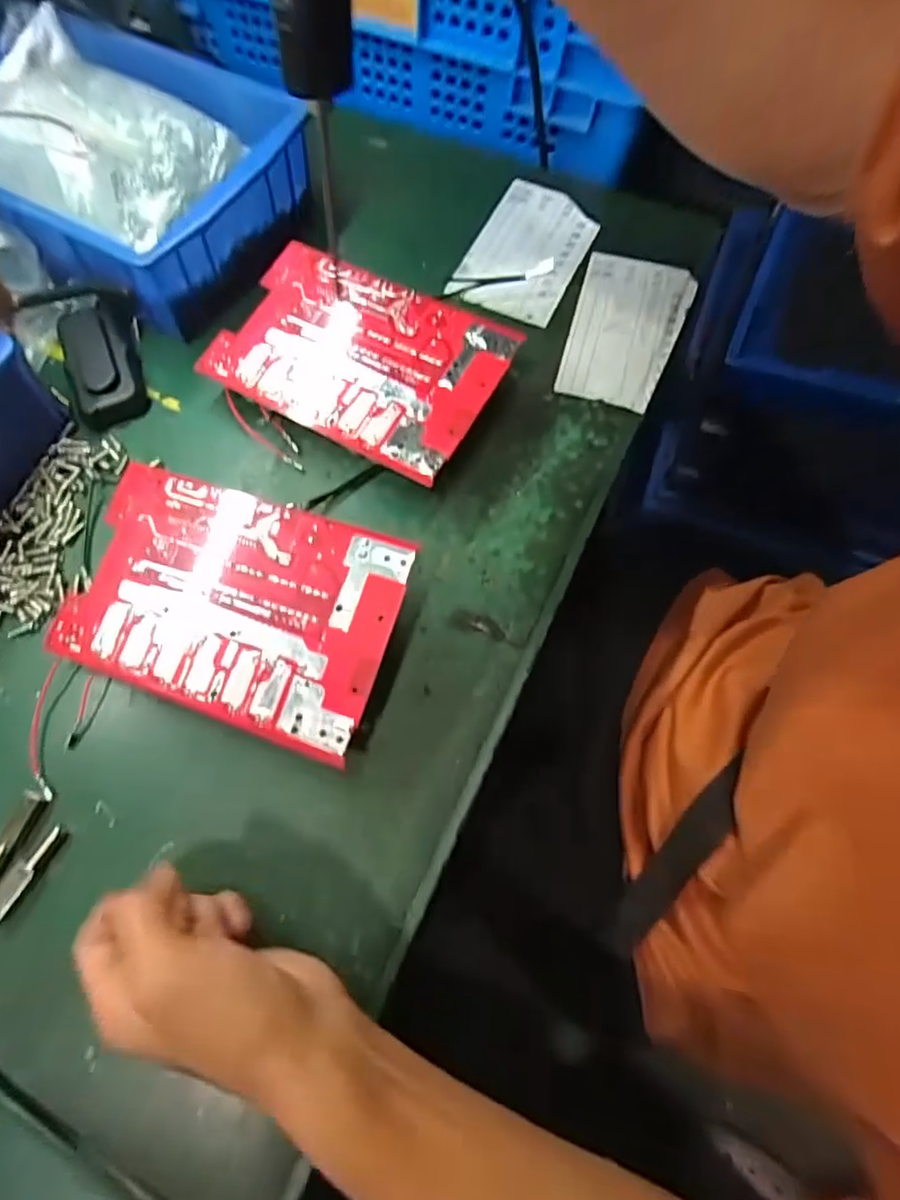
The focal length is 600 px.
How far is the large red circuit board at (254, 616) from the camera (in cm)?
35.9
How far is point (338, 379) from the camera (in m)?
0.409
